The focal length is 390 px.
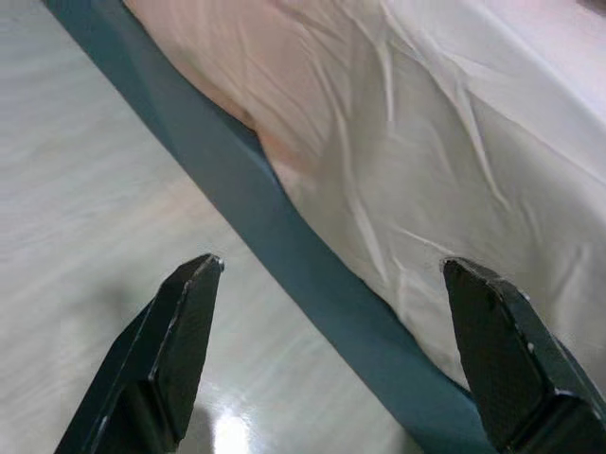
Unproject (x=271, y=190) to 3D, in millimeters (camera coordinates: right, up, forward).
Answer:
(-43, 45, 480)

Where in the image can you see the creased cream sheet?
(454, 141)

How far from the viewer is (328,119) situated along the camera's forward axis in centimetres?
34.5

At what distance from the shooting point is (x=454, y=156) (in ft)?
0.89

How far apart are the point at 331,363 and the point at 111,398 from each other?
53.5 centimetres

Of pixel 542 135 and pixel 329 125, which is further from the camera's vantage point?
pixel 329 125

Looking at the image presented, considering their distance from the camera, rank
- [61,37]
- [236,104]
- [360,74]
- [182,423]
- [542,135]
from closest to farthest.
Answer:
1. [182,423]
2. [542,135]
3. [360,74]
4. [236,104]
5. [61,37]

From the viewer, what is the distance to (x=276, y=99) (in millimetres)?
383

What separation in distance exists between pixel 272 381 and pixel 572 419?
20.08 inches

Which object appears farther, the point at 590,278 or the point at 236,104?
the point at 236,104

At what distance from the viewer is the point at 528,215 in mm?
250

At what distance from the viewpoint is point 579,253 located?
237 millimetres

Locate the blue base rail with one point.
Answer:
[284,247]

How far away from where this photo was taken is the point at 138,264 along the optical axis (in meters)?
0.56

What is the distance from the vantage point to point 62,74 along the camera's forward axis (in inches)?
29.87

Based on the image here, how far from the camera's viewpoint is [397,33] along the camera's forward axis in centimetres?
27.2

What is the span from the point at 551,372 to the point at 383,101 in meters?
0.26

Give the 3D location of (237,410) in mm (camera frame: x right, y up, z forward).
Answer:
(-91, -244, 507)

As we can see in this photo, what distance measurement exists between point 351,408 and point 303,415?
7.1cm
